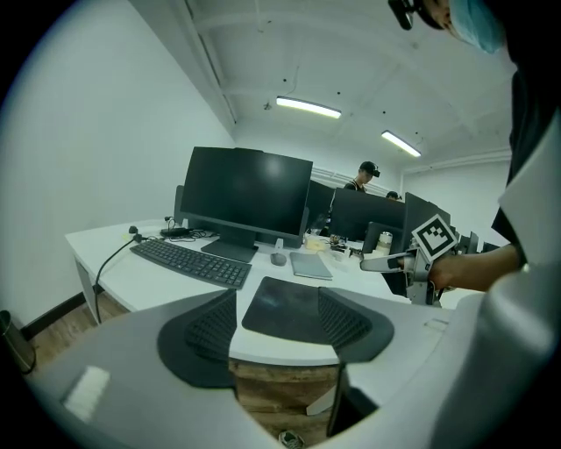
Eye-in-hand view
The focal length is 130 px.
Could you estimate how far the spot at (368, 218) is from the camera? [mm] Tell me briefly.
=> 877 millimeters, roughly.
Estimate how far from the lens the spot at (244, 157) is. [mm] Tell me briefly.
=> 493 millimeters, roughly.
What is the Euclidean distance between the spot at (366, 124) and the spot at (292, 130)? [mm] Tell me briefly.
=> Around 1928 millimeters, point to point.
